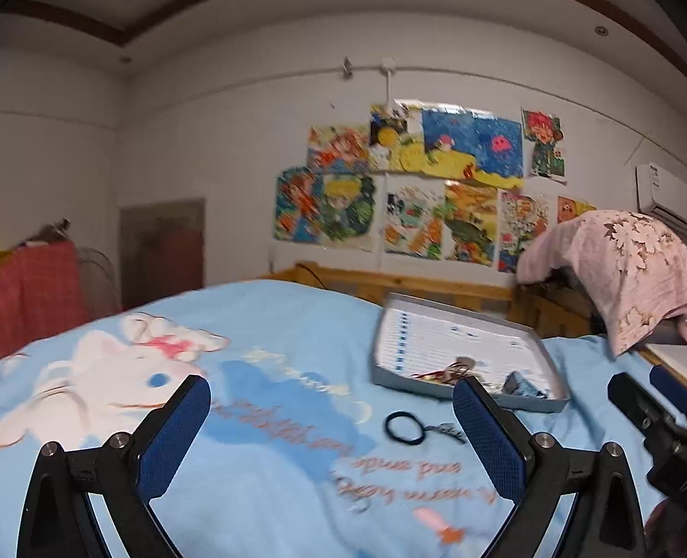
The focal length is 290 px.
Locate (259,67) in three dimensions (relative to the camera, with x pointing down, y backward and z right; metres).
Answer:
(-1.241, -1.316, -0.470)

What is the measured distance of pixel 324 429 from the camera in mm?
288

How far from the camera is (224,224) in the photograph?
148.8 cm

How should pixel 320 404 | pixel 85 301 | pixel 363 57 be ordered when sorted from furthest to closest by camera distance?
pixel 85 301, pixel 363 57, pixel 320 404

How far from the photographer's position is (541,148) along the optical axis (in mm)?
1057

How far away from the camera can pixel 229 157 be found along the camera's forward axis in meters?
1.43

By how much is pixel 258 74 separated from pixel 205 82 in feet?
1.35

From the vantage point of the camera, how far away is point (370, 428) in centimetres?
31.3

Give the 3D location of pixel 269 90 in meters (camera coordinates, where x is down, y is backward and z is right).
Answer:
(-1.042, -1.323, -0.391)

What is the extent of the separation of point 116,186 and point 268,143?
1413 millimetres

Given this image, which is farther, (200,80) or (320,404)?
(200,80)

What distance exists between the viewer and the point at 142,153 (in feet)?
5.20

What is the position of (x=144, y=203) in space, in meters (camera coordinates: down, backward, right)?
(-0.546, -1.624, -1.359)

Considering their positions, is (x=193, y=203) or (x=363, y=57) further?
(x=193, y=203)

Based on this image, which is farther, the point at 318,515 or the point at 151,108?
the point at 151,108

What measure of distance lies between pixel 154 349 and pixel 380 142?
49.12 inches

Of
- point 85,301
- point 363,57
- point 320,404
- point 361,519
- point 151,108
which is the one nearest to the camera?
point 361,519

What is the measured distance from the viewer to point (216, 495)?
0.16 m

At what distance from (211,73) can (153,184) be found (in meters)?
0.83

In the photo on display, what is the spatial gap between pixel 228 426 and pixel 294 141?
1384mm

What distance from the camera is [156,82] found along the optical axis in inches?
58.94

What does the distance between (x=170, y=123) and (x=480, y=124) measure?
184.8 cm

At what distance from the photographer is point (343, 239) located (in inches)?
53.08
